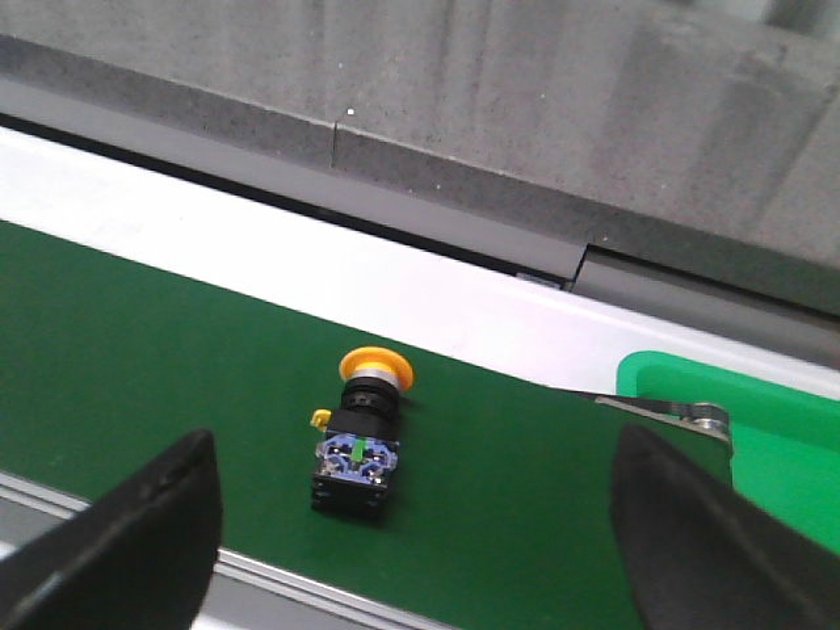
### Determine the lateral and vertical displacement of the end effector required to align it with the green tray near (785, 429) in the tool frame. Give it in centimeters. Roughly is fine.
It's 24 cm right and 16 cm down.

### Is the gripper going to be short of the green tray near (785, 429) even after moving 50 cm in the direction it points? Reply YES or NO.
NO

